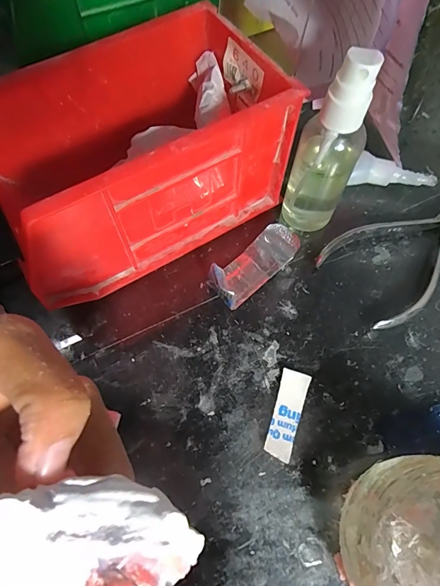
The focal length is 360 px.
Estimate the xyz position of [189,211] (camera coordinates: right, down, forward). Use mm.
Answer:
(-19, -49, 216)

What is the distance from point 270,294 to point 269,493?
11.2 centimetres

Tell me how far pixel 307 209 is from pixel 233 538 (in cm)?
19.2

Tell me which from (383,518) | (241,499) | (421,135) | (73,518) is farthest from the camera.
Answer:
(421,135)

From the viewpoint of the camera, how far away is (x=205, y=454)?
193 millimetres

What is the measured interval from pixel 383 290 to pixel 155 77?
199mm

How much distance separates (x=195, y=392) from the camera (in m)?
0.205

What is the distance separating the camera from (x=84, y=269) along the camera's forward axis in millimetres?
205

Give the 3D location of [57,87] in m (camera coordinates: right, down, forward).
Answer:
(-0.092, -0.116, 0.198)

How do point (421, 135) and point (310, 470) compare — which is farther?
point (421, 135)

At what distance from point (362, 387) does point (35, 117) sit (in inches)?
9.71

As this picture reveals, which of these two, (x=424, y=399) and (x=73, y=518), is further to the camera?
(x=424, y=399)

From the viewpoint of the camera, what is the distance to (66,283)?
0.205m

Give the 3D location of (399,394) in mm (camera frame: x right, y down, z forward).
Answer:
(101, 57, 207)

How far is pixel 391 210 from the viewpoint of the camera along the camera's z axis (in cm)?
26.2

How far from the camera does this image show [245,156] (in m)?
0.202

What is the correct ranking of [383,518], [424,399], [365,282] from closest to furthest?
1. [383,518]
2. [424,399]
3. [365,282]

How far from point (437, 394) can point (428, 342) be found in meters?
0.030

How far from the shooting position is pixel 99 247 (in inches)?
7.75

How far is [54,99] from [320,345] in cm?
21.2

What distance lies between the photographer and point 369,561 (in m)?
0.143

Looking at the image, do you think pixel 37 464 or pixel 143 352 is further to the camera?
pixel 143 352

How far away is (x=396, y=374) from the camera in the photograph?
0.696ft
